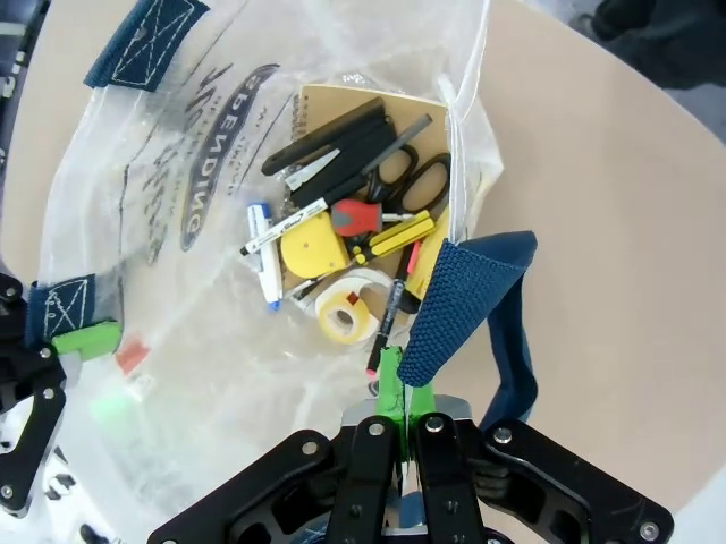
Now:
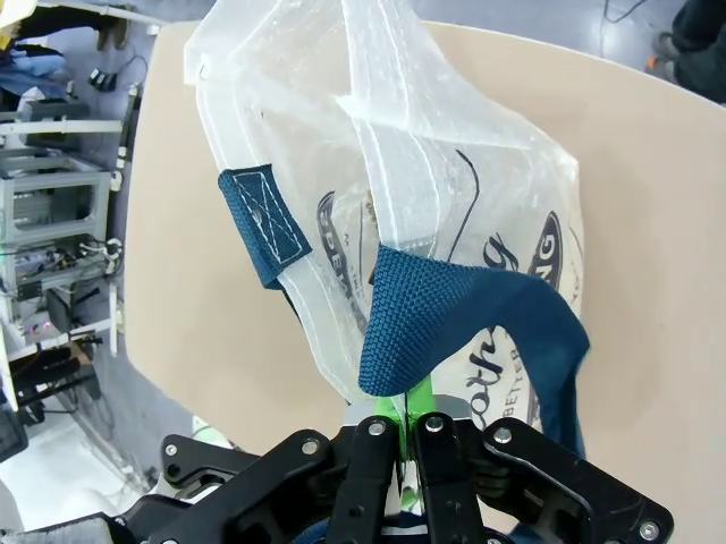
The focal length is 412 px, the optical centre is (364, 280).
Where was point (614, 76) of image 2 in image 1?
[526, 15]
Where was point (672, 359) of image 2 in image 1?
[545, 280]
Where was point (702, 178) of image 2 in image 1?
[595, 119]
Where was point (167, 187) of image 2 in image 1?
[67, 68]
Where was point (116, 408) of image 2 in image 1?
out of view
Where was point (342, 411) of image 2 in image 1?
[210, 305]
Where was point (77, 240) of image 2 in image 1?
out of view
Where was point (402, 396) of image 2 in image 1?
[288, 170]
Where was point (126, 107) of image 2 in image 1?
[36, 6]
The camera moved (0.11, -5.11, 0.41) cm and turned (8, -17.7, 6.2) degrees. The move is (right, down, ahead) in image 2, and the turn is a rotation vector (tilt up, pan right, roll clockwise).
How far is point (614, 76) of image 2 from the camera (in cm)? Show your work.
Same point in image 1: (526, 15)
Lens distortion: too large to triangulate
Depth by eye: about 29.0 cm
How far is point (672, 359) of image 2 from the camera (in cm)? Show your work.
Same point in image 1: (545, 280)
Lens distortion: too large to triangulate
Depth by eye: about 30.8 cm
